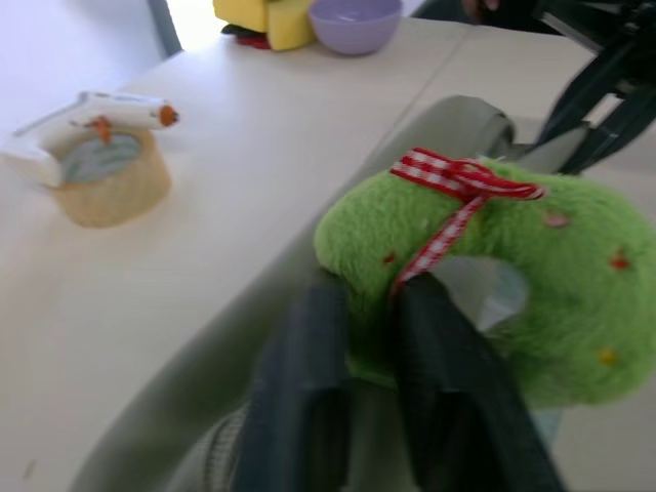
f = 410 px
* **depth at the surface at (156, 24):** 81.5 cm.
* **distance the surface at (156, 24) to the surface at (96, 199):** 64.3 cm.
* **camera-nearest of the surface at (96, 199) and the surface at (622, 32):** The surface at (622, 32).
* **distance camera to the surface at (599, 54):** 17.3 cm.
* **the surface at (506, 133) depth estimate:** 18.8 cm.
